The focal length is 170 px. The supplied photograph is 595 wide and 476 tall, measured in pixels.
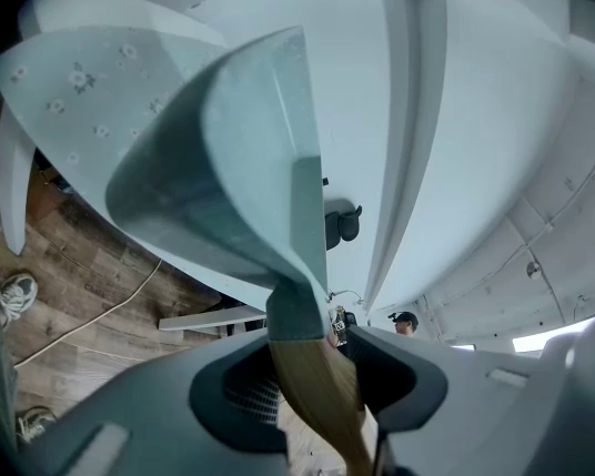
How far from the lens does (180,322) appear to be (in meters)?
0.625

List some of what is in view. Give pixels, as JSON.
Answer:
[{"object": "frying pan", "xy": [231, 172]}]

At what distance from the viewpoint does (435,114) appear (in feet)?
1.506

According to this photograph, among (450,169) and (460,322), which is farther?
(460,322)

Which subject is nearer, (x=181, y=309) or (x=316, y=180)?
(x=316, y=180)

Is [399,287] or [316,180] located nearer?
[316,180]

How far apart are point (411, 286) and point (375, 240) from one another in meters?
1.791

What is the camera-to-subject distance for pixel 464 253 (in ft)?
5.498

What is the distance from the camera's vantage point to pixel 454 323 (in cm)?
229.1

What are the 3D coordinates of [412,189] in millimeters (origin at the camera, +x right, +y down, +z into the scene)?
(670, -299, 836)

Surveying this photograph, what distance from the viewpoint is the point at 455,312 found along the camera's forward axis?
226.0cm

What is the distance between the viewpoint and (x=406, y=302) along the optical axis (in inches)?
140.88

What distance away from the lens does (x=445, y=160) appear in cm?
61.1

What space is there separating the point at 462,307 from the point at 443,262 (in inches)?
56.64

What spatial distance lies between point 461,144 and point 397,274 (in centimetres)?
159.7

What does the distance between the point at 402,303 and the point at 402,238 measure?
3423 millimetres

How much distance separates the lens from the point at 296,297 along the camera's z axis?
0.275ft

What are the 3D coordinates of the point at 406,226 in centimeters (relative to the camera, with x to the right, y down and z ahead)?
(76.3, -8.5, 102.6)
